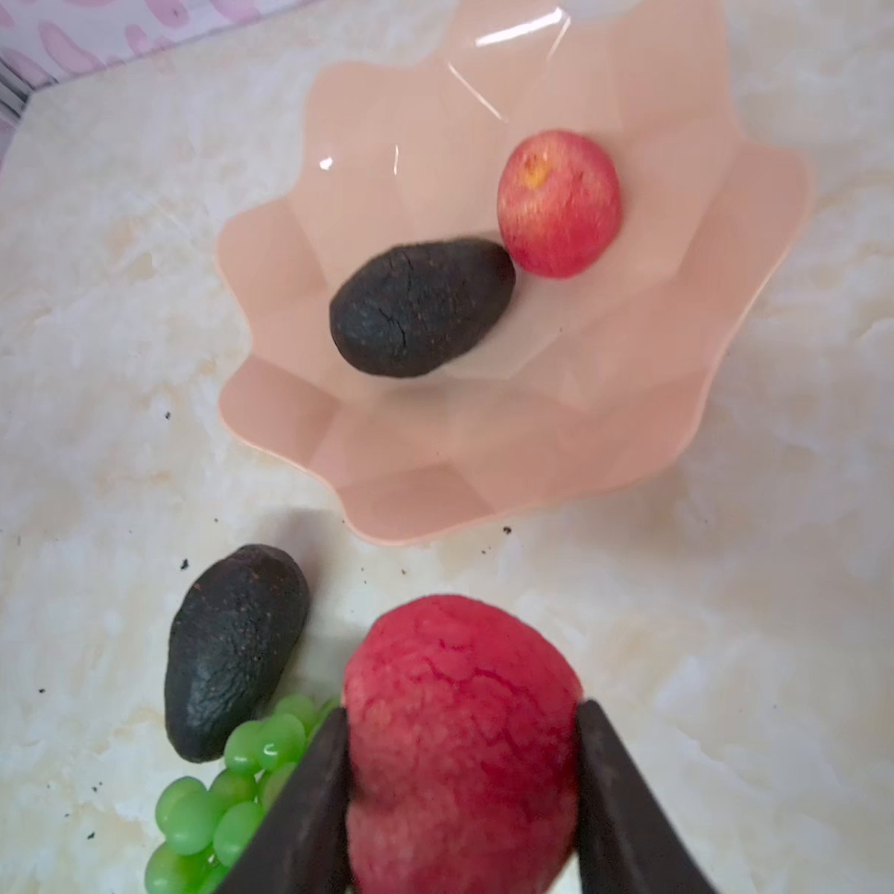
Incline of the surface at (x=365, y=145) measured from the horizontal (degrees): 49
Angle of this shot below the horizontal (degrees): 63
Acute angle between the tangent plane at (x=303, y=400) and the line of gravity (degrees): 43
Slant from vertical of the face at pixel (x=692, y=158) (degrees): 44
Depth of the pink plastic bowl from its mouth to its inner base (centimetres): 5.9
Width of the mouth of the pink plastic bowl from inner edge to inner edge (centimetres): 23.3
